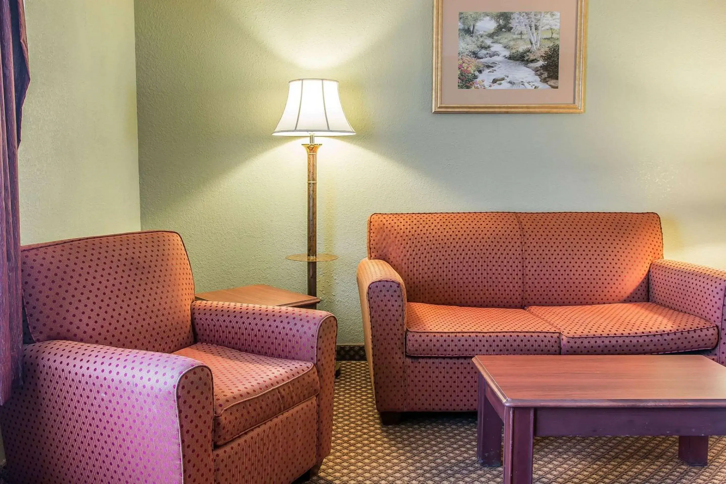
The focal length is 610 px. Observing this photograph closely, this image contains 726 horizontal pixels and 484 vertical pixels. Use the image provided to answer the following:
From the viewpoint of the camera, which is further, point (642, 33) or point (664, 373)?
point (642, 33)

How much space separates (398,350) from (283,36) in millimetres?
1947

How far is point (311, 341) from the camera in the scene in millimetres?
2129

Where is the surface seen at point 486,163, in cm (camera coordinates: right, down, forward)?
(71, -45, 354)

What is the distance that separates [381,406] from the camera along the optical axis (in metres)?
2.62

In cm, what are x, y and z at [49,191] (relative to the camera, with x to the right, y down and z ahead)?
(-128, -21, 251)

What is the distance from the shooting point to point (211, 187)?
3.54 metres

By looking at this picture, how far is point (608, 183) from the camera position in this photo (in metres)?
3.56

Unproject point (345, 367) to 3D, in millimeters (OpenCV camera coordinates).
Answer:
(-97, 714, 3482)

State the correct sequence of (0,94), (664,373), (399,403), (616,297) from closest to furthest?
(0,94) → (664,373) → (399,403) → (616,297)

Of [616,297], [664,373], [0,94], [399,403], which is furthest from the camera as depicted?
[616,297]

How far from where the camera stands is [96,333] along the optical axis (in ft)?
6.45

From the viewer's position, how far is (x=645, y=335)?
8.63 feet

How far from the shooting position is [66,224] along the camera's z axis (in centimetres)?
266

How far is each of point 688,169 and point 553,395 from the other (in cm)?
235

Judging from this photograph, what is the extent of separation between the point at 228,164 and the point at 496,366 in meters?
2.06

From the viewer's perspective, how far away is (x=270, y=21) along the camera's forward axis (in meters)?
3.48

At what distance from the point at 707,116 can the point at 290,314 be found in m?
2.79

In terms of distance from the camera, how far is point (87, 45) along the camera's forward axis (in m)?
2.87

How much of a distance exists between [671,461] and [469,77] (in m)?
2.18

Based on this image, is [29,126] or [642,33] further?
[642,33]

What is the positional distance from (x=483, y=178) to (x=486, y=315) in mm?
978
